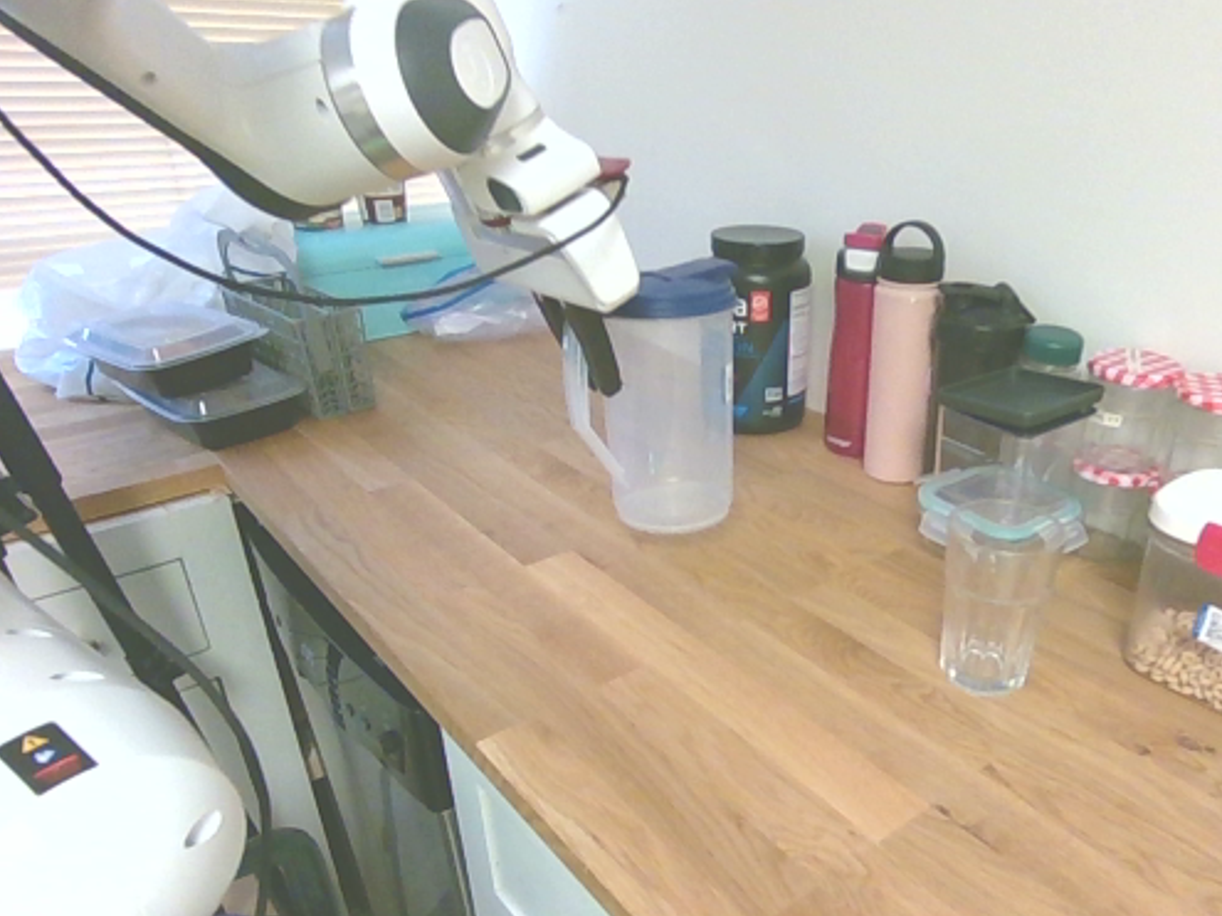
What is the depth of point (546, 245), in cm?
68.2
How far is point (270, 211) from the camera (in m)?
0.60
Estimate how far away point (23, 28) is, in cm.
43.9
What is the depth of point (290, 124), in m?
0.55
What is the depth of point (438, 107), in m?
0.54
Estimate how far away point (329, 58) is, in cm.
53.5
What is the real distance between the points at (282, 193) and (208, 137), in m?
0.05
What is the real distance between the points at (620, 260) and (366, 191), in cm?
16.5
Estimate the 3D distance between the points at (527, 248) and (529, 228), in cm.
5.7
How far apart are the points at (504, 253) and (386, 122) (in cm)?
19.9
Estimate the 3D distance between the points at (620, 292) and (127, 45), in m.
0.30
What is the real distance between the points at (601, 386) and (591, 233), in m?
0.16
